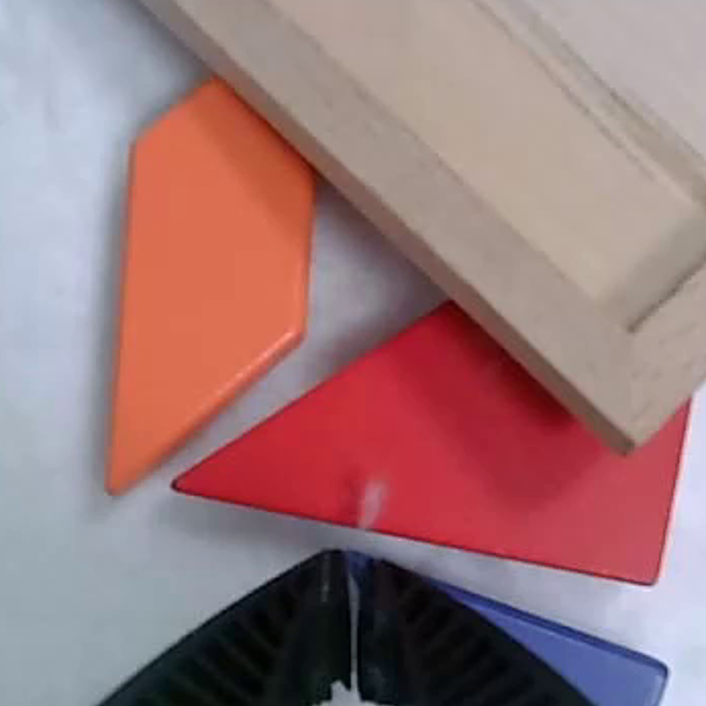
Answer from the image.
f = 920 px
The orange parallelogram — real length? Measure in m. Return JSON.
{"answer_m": 0.051}
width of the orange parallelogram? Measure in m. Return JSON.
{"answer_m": 0.027}
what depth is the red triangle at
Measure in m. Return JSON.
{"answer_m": 0.137}
